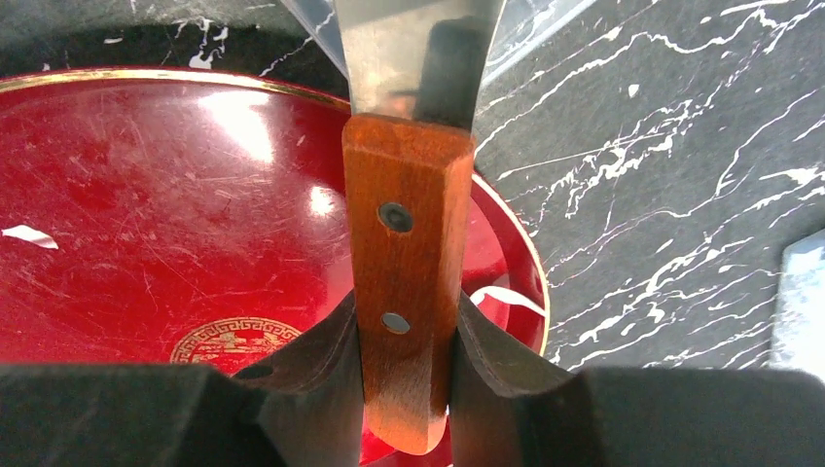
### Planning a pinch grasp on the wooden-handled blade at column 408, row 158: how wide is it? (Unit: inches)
1.0 inches

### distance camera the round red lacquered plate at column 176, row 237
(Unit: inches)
6.5 inches

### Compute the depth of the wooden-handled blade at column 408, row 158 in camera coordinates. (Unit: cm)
7.8 centimetres

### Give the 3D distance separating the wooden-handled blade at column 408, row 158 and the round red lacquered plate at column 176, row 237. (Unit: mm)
126 millimetres

